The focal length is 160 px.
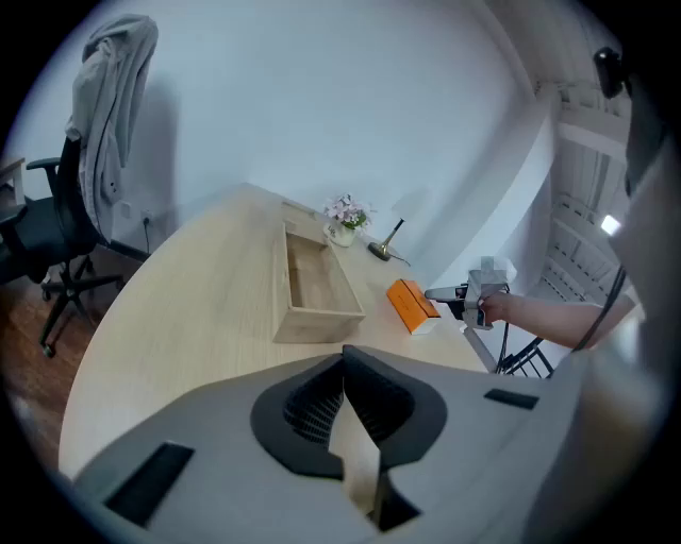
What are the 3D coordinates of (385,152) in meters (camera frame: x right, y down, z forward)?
(0.232, -0.627, 0.719)

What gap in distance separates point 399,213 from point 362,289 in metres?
0.434

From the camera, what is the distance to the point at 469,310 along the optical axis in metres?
0.317

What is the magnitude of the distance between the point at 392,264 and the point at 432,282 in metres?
0.550

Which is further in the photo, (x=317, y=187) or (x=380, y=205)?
(x=380, y=205)

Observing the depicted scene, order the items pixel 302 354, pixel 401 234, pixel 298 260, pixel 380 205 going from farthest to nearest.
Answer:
pixel 401 234 → pixel 380 205 → pixel 298 260 → pixel 302 354

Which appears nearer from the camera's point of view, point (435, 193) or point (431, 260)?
point (435, 193)

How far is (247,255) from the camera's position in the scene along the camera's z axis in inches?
11.91

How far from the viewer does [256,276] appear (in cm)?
27.6

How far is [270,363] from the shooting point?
179 mm

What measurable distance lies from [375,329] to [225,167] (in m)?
0.908

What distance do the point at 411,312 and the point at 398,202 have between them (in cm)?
50.2

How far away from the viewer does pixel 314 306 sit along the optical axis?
29.5cm

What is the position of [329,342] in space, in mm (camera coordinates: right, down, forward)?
(-21, 121, 255)

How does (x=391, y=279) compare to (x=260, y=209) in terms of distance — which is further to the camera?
(x=391, y=279)

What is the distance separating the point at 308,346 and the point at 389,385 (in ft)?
0.627

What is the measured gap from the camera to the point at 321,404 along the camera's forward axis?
75 mm

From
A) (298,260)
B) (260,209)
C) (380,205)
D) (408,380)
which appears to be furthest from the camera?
(380,205)

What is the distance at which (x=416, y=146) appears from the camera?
0.719 m

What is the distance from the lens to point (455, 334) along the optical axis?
56.0 cm

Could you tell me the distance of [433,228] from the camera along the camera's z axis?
1.095m

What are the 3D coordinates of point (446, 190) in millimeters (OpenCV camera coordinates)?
(721, -554, 924)

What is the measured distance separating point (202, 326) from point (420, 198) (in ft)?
2.619
